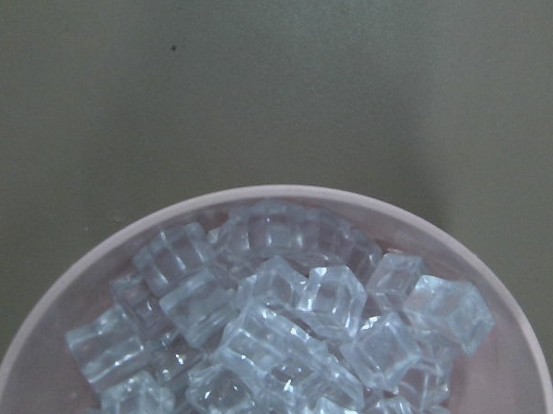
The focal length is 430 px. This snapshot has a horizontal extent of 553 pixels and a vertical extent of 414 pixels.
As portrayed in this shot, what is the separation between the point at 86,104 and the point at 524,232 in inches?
10.02

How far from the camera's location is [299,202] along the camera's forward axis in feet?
0.529

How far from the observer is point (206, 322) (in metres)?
0.180

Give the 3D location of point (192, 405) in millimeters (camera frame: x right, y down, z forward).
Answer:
(-37, 87, 188)

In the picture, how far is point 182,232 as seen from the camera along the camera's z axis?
177mm

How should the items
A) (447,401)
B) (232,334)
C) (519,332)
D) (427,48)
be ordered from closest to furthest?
(519,332)
(232,334)
(447,401)
(427,48)

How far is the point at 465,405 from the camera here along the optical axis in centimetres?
19.9

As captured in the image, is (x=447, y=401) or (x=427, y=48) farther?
(x=427, y=48)

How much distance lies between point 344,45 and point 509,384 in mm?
176

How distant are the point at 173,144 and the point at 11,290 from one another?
120 mm

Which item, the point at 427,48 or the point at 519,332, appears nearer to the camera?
the point at 519,332

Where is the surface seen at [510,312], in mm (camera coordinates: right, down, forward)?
(82, 37, 150)

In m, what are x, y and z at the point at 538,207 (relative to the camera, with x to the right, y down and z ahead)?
(0.152, 0.001, 0.247)

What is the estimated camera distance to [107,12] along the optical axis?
0.218m

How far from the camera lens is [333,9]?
224 mm

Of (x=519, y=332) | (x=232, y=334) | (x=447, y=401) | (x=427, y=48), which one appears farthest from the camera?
(x=427, y=48)

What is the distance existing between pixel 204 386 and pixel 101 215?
0.107 meters

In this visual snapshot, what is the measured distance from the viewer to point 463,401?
0.657 feet

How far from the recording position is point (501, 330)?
0.526ft

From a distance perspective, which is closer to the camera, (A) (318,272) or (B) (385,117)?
(A) (318,272)

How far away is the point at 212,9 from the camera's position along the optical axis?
221 mm

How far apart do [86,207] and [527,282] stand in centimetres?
25.6

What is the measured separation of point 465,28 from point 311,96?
0.301ft
